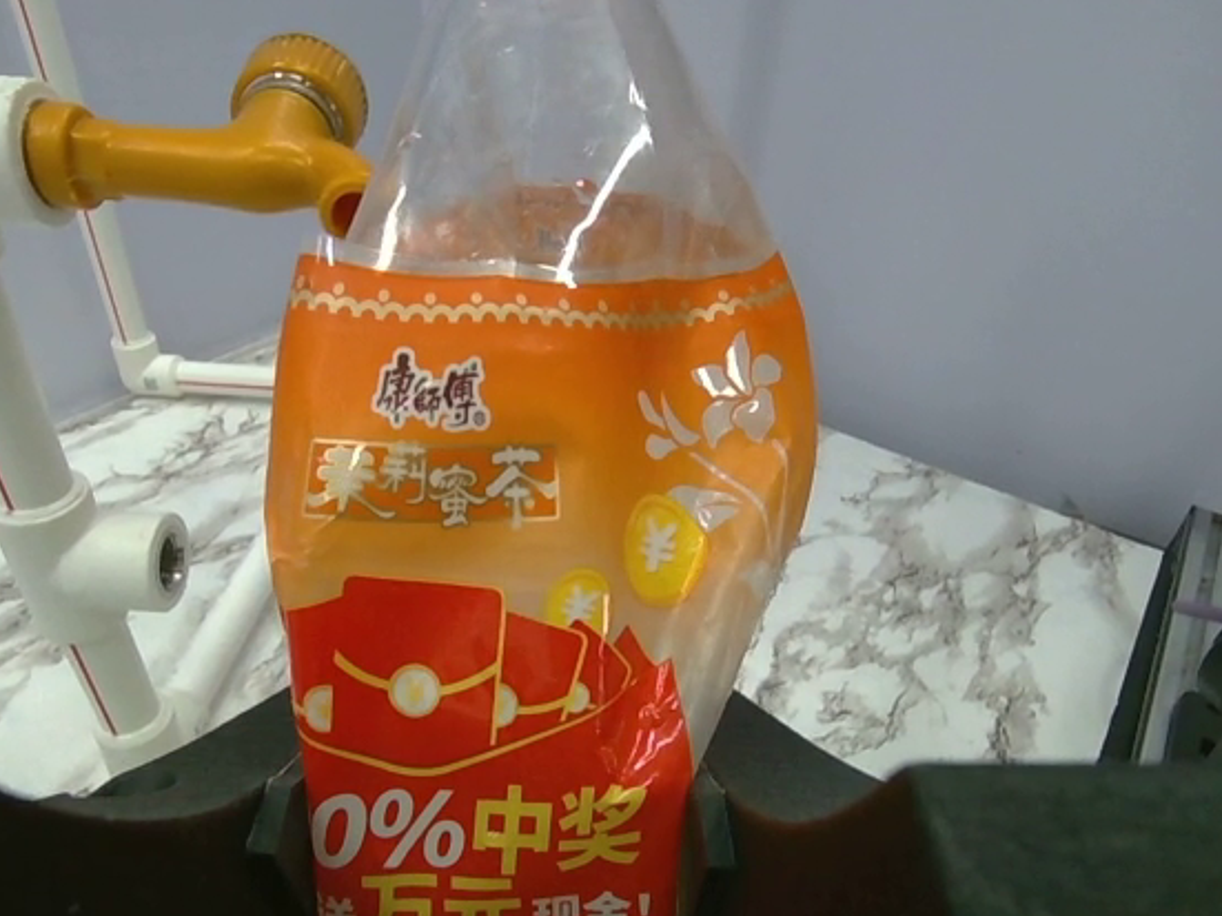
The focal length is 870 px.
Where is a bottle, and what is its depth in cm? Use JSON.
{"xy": [544, 429], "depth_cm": 7.2}
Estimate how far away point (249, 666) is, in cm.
47.8
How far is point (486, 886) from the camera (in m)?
0.076
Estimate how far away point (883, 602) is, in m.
0.547
